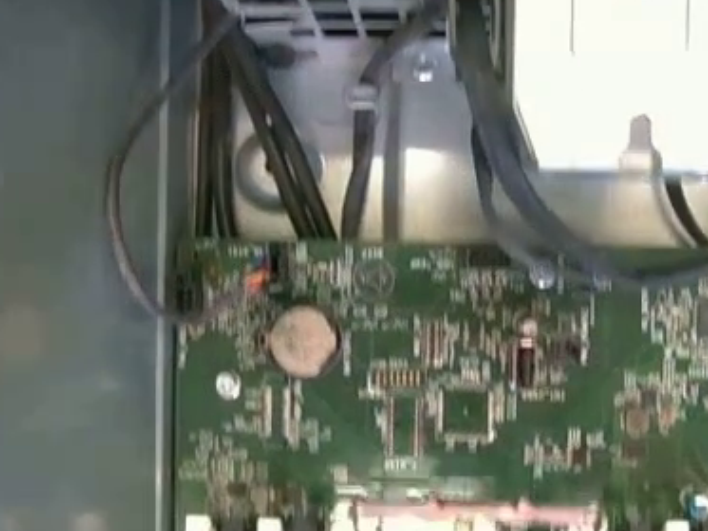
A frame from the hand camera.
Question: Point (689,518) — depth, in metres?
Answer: about 0.21 metres

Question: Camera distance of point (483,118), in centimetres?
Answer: about 16 centimetres

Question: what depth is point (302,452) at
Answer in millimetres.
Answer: about 229 millimetres

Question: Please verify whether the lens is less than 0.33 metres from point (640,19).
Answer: yes

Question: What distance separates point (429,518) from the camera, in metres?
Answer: about 0.22 metres

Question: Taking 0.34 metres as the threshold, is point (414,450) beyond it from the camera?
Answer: no

